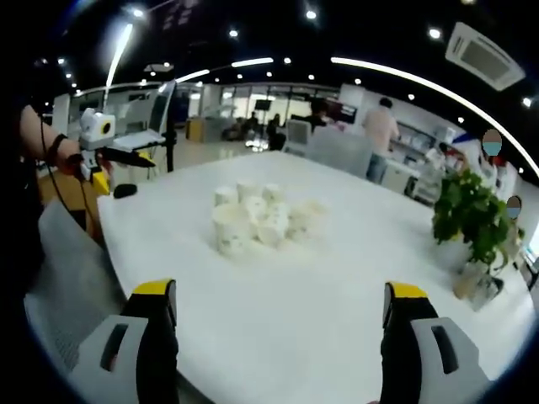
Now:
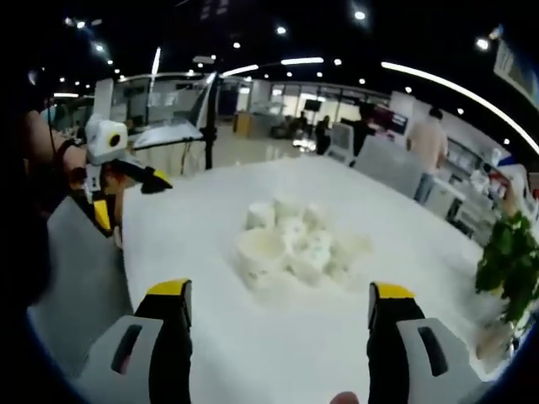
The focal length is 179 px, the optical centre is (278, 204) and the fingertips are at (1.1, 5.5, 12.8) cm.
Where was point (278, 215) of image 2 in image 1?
[241, 194]
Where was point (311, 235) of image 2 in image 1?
[271, 207]
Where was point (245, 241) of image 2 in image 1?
[217, 211]
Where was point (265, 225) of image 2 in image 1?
[231, 202]
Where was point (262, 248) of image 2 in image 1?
[231, 216]
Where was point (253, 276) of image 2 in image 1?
[226, 243]
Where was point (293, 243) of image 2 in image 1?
[257, 215]
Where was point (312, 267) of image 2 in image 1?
[275, 231]
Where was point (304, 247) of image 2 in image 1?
[266, 216]
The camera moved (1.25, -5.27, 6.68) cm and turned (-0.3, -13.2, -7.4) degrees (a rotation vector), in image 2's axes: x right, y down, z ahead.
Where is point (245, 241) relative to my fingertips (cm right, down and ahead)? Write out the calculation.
Same point in image 1: (217, 211)
Lens distortion: small
Corrected for the turn = (217, 211) rotated by (0.3, 13.2, 7.4) degrees = (260, 205)
Parallax in y = 205 - 241 = -36 px
Pixels from centre = 205 - 204 = 1 px
Depth = (focal length * move down - pixels from centre * move ahead) / parallax = (179 * (-5.27) - 1 * 6.68) / (-36) = (-943.33 - 6.68) / (-36) = -950.01 / (-36) = 26.4 cm
Right of the camera = (x - centre x) * depth / focal length = (245 - 278) * 26.4 / 179 = -4.9 cm
Down from the camera = (y - centre y) * depth / focal length = (241 - 204) * 26.4 / 179 = 5.5 cm
Offset = (right, down, depth) - fingertips = (-4.9, 5.5, 26.4) - (1.1, 5.5, 12.8) = (-6.0, 0.0, 13.6) cm
Between the fingers? no
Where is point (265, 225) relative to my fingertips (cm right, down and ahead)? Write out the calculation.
Same point in image 1: (231, 202)
Lens distortion: small
Corrected for the turn = (231, 202) rotated by (0.3, 13.2, 7.4) degrees = (274, 198)
Parallax in y = 198 - 225 = -27 px
Pixels from centre = 198 - 204 = -6 px
Depth = (focal length * move down - pixels from centre * move ahead) / parallax = (179 * (-5.27) - (-6) * 6.68) / (-27) = (-943.33 - (-40.08)) / (-27) = -903.25 / (-27) = 33.5 cm
Right of the camera = (x - centre x) * depth / focal length = (265 - 278) * 33.5 / 179 = -2.4 cm
Down from the camera = (y - centre y) * depth / focal length = (225 - 204) * 33.5 / 179 = 3.9 cm
Offset = (right, down, depth) - fingertips = (-2.4, 3.9, 33.5) - (1.1, 5.5, 12.8) = (-3.5, -1.6, 20.7) cm
Between the fingers? no
